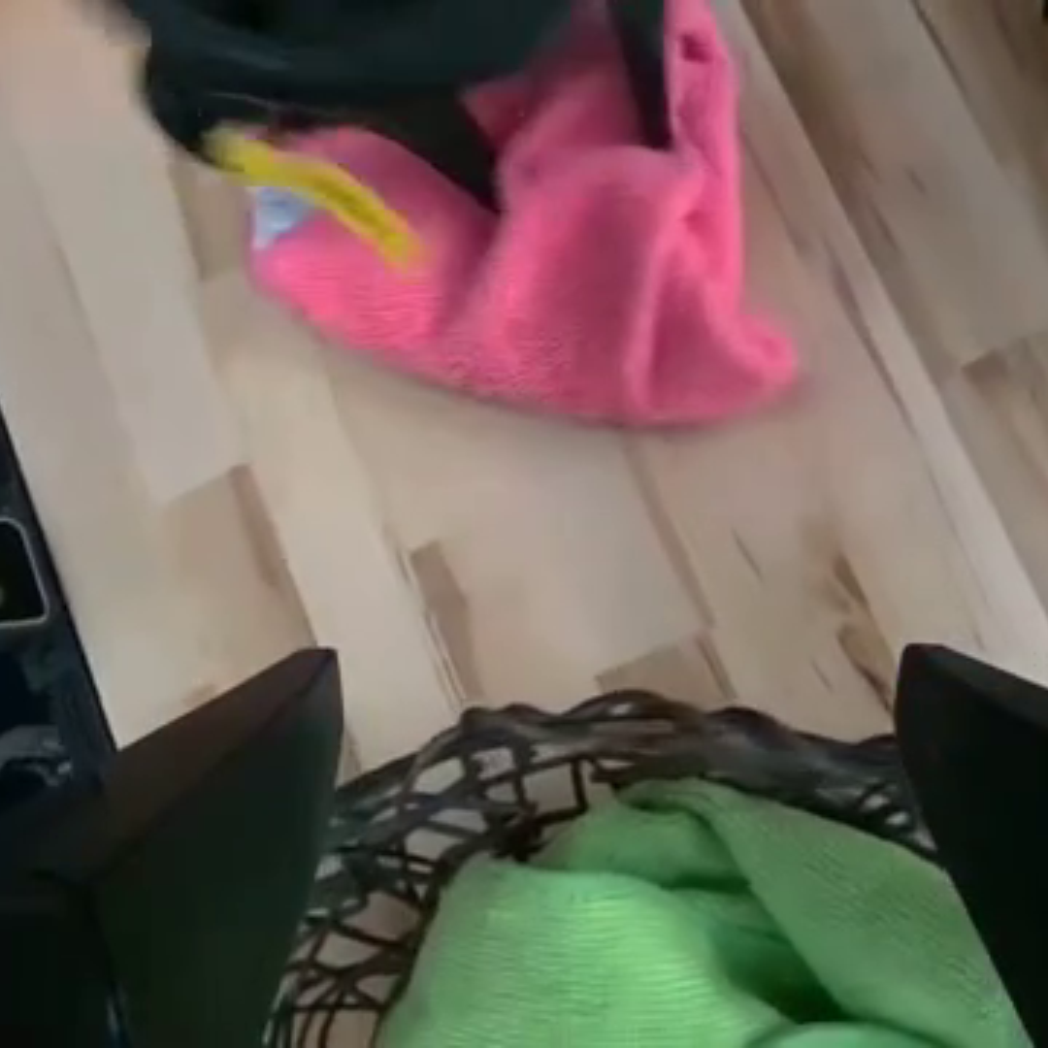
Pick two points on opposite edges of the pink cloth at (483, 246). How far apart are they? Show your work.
Actual span: about 15.7 cm
Edges: (271, 292), (738, 193)
Span in pixels = sqrt((738 - 271)^2 + (292 - 193)^2) = 477 px
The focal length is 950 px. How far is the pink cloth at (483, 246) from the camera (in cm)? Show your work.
Distance = focal length * actual span / span in pixels = 950 * 15.7 / 477 = 31.3 cm
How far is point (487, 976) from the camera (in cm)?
21.7
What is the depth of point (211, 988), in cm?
7.5
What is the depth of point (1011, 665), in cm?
28.2
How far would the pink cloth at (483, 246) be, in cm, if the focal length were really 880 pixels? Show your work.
Distance = focal length * actual span / span in pixels = 880 * 15.7 / 477 = 29.0 cm
